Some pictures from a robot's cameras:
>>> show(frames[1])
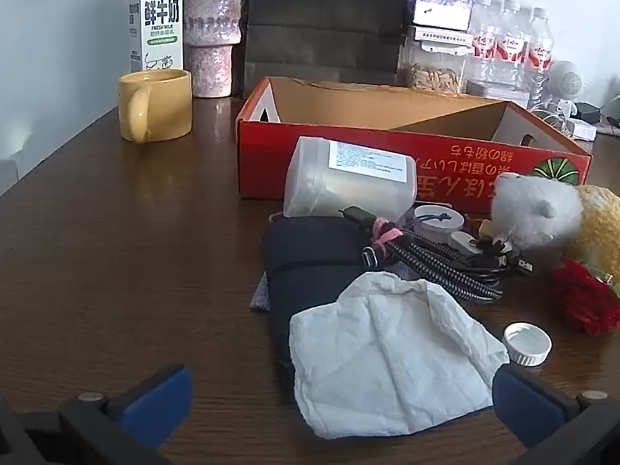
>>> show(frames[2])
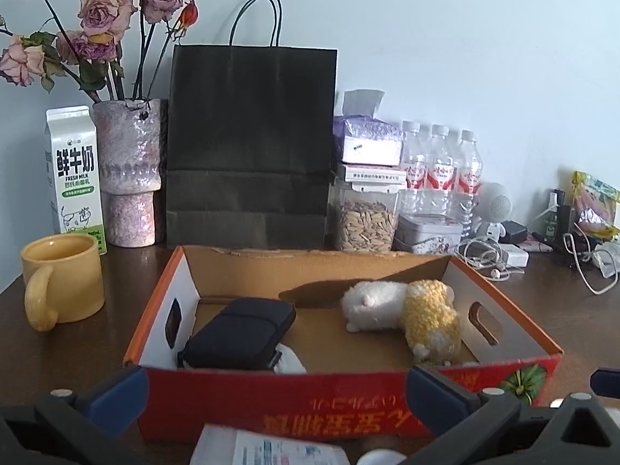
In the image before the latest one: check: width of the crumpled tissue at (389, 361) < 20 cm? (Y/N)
Y
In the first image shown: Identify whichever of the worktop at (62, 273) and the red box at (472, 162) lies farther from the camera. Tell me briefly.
The red box, by depth.
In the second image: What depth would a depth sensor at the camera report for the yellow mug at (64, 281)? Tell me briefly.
Roughly 37.9 cm.
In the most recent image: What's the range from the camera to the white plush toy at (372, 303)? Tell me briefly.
Depth: 39.5 cm.
